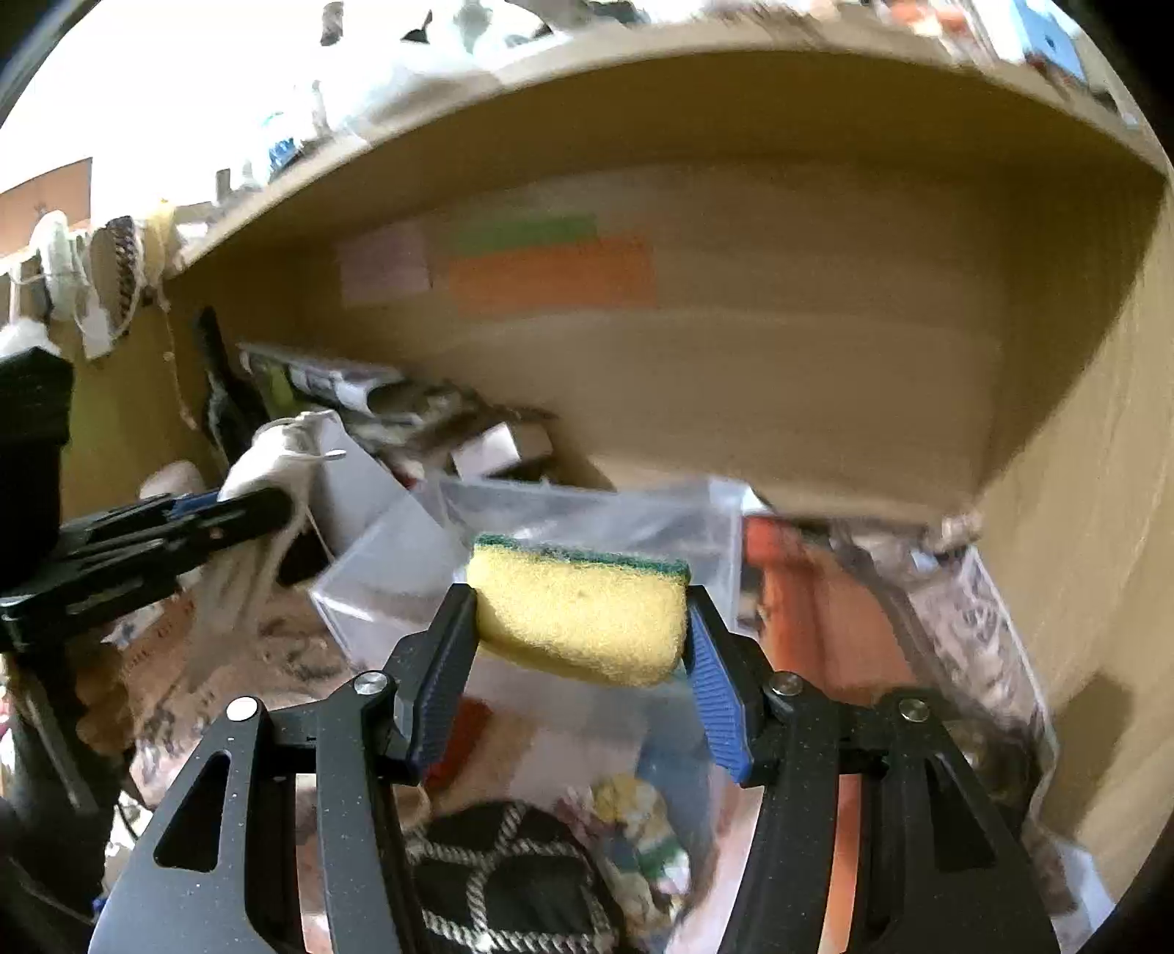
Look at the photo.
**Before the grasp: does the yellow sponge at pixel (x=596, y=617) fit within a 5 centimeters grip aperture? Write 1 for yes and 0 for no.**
1

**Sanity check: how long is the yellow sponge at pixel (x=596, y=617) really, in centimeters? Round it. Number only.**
5

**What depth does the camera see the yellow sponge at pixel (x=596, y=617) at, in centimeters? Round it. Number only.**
11

